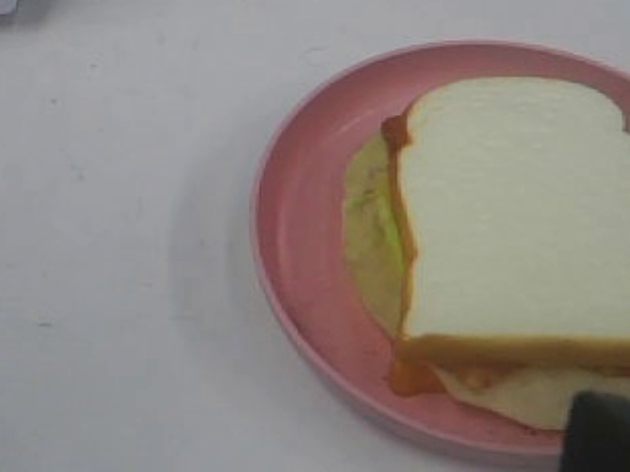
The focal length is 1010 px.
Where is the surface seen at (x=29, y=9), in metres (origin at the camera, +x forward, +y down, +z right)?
(0.529, -0.121, -0.152)

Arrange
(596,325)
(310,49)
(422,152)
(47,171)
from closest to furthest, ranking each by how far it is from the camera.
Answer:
(596,325)
(422,152)
(47,171)
(310,49)

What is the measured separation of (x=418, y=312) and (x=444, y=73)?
155mm

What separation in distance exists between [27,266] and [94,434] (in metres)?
0.09

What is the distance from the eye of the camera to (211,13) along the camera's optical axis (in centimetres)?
53.0

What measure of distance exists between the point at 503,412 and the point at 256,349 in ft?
0.32

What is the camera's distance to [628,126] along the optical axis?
0.46 meters

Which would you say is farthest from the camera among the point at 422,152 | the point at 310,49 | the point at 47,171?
the point at 310,49

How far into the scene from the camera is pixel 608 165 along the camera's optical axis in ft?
1.30

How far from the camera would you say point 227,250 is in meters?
0.43

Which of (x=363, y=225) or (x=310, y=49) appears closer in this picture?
(x=363, y=225)

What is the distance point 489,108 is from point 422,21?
0.13 m

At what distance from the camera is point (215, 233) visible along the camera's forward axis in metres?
0.44

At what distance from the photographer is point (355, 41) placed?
0.52 m

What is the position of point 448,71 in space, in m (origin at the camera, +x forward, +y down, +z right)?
(0.468, -0.076, 0.062)

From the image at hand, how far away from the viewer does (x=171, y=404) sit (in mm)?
383

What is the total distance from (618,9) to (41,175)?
309 millimetres

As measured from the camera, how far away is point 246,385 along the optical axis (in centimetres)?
38.8

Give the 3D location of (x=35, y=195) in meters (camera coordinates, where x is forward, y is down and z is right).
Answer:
(0.448, -0.018, -0.125)

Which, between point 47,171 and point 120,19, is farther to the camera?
point 120,19

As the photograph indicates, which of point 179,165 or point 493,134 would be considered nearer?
point 493,134

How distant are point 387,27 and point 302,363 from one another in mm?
209

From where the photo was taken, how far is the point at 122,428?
14.81 inches
